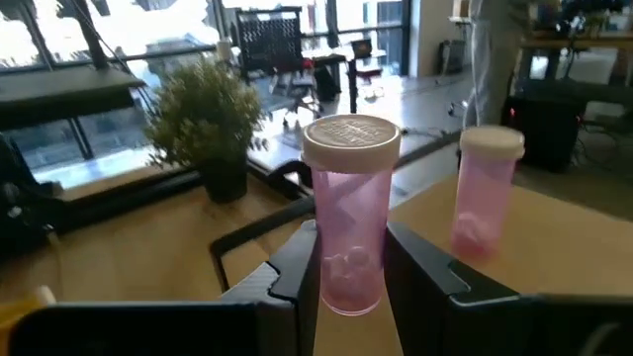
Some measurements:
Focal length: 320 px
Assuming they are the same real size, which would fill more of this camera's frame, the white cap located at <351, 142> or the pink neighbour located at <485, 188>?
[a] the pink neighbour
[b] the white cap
[b] the white cap
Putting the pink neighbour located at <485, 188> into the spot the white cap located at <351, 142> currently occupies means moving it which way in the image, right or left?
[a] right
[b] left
[b] left
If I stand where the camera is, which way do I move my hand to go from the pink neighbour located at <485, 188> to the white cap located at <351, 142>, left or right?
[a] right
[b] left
[b] left
